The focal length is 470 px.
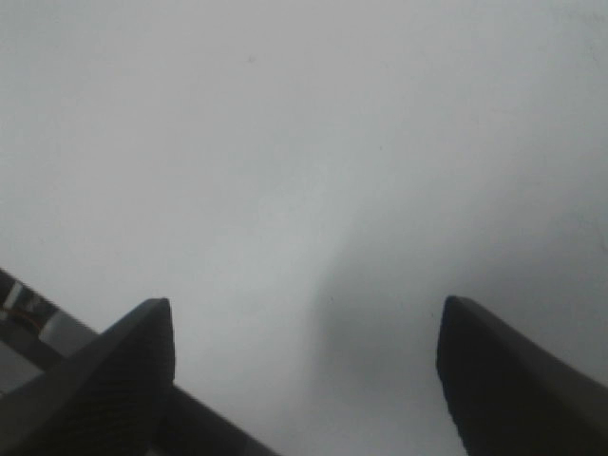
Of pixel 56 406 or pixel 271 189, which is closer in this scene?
pixel 56 406

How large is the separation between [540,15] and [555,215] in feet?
0.28

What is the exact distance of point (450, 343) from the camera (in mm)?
113

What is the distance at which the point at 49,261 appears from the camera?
0.794 feet

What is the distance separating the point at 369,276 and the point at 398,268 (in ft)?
0.04

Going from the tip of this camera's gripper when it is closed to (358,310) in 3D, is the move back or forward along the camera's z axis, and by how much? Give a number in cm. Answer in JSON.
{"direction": "forward", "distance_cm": 8.6}

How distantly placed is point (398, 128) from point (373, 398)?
117 millimetres

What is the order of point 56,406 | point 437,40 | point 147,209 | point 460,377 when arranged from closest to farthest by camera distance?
point 56,406 < point 460,377 < point 437,40 < point 147,209

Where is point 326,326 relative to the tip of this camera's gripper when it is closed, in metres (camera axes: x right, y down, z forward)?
(0.009, 0.020, 0.088)

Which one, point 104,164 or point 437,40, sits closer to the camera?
point 437,40

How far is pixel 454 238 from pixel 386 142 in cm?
5.1

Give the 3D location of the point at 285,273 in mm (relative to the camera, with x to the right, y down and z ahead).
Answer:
(-9, 29, 214)

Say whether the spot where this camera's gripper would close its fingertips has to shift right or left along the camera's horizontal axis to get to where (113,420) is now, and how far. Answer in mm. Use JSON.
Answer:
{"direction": "left", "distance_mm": 35}

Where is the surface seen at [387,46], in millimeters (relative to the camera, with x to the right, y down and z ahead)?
(37, -74, 216)

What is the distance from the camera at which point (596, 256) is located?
0.19 m

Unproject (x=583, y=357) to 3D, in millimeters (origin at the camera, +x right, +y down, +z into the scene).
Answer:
(109, 58, 187)

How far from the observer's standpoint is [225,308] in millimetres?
219

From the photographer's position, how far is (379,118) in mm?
213

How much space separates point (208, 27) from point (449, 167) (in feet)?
0.45

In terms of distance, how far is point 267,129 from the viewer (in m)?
0.22

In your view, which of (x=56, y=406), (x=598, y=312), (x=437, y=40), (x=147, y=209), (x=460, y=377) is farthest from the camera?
(x=147, y=209)

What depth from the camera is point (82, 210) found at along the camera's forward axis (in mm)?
241

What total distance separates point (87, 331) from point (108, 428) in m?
0.17

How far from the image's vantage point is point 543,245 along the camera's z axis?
19.4 cm

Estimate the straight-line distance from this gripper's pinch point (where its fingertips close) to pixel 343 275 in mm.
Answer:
90

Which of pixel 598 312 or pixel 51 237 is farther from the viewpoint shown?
pixel 51 237

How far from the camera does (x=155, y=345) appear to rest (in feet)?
0.35
